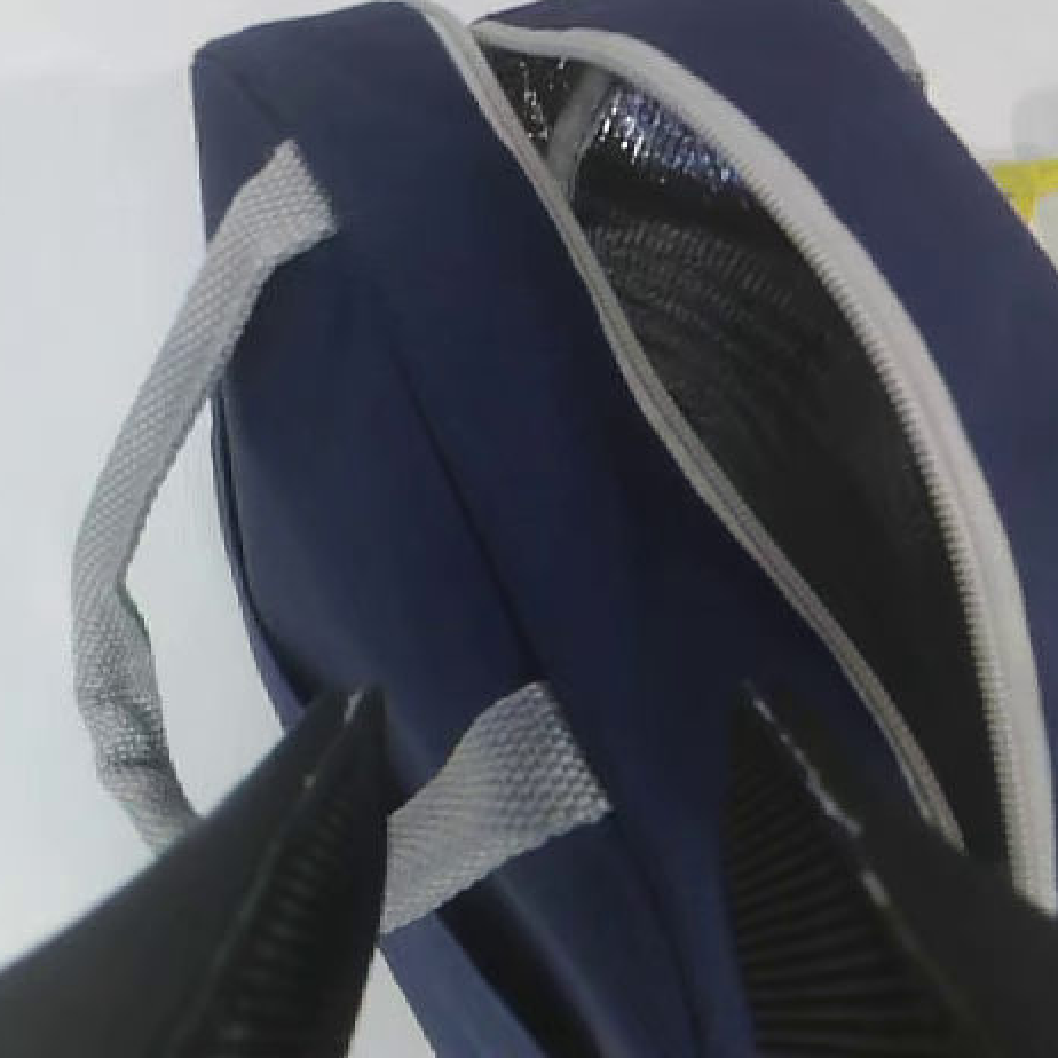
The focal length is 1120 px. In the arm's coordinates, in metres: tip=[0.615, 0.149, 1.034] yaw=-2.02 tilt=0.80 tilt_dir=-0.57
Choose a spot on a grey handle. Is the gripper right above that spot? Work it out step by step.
Grey handle: at (488, 793)
Going straight down, the gripper lands at: (523, 841)
Offset right in the picture ≈ -0.004 m
Offset up in the picture ≈ 0.007 m
Picture right, in the arm's axes = (cos(yaw), sin(yaw)) = (cos(-2.02), sin(-2.02)) = (-0.434, -0.901)
Picture up, in the arm's axes = (-sin(yaw), cos(yaw)) = (0.901, -0.434)
Move = offset right × picture right + offset up × picture up = -0.004 × (-0.434, -0.901) + 0.007 × (0.901, -0.434) = (0.008, 0.001) m
Target = tip + move = (0.615, 0.149) + (0.008, 0.001) = (0.623, 0.150) m
Distance to move = √(0.008² + 0.001²) = 0.008 m
Lined up (within 0.02 m)? 0.008 < 0.02, so yes
